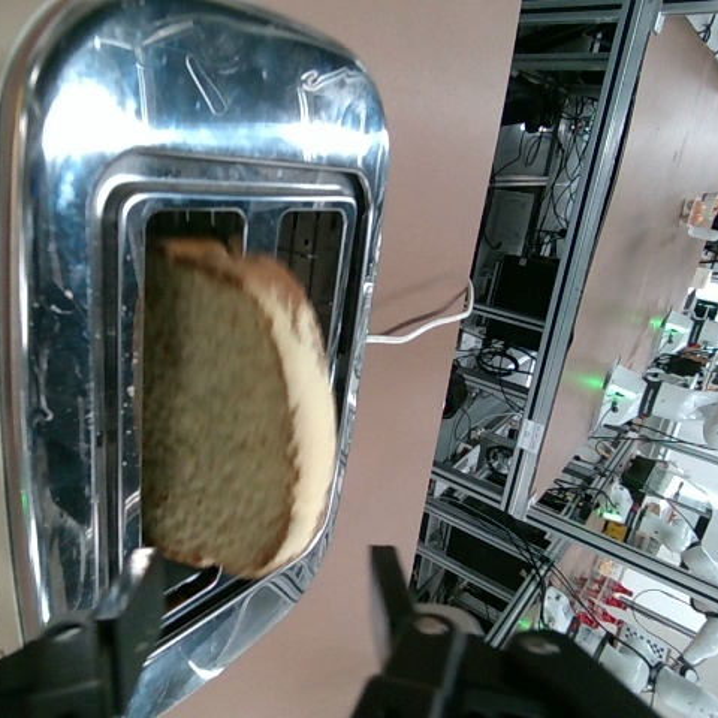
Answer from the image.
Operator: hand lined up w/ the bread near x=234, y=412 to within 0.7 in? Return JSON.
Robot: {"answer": false}
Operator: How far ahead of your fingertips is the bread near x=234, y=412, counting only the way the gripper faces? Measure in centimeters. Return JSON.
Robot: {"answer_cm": 0.7}
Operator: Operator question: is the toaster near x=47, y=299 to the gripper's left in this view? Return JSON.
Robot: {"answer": true}
